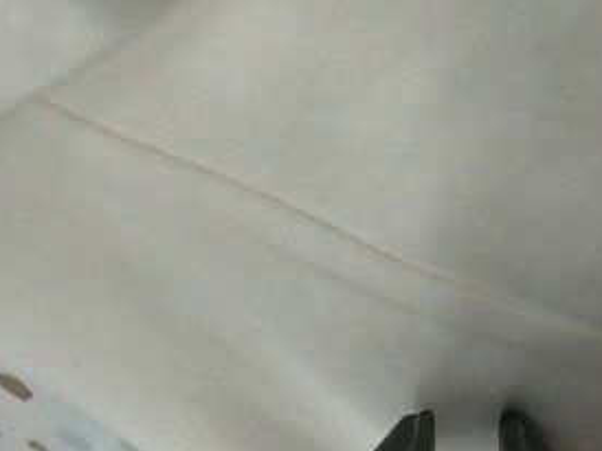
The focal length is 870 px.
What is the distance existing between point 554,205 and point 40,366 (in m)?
0.114

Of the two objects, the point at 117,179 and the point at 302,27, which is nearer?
the point at 302,27

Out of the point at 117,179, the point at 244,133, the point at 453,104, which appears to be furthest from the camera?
the point at 117,179

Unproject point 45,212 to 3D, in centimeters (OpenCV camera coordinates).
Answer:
(-4.2, -0.2, 15.8)

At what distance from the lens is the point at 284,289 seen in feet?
0.455

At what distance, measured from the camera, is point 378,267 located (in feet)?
0.405

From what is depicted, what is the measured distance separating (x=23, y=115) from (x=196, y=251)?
0.034 m

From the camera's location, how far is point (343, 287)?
130 millimetres

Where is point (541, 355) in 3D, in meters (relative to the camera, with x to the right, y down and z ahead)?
(0.034, 0.018, 0.118)

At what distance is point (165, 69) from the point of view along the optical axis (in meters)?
0.124

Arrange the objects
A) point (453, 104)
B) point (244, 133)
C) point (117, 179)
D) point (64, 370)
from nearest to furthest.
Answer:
point (453, 104), point (244, 133), point (117, 179), point (64, 370)

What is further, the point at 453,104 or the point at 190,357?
the point at 190,357

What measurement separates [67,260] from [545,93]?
0.322 feet

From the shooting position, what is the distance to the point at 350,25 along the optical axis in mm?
101

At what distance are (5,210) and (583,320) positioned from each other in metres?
0.102

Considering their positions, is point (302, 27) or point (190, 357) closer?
point (302, 27)

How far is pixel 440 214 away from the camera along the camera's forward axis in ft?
0.363

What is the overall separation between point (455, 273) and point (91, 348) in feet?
0.265

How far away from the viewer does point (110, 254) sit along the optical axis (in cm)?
15.7

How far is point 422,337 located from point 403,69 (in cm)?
4.4

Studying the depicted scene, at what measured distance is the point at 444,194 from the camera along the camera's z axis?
10.8cm

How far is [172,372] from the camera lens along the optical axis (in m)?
0.165

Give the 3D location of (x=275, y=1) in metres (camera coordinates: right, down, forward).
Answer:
(-0.002, -0.026, 0.106)
